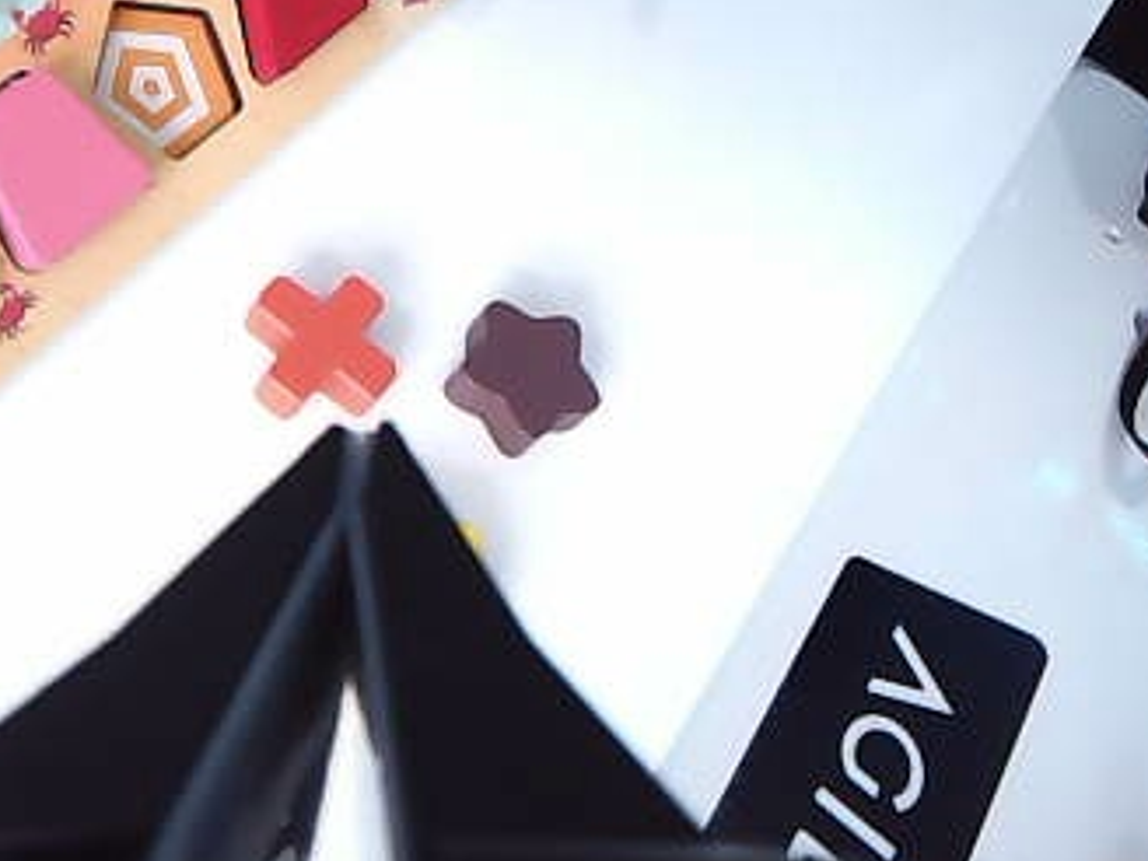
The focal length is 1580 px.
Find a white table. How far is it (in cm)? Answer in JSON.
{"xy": [768, 173], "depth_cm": 50.0}
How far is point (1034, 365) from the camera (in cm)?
58.7
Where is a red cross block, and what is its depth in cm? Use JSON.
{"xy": [320, 344], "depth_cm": 38.9}
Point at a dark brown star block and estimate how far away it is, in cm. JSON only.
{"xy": [523, 376], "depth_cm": 40.6}
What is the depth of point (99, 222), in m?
0.367
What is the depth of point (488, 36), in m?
0.470
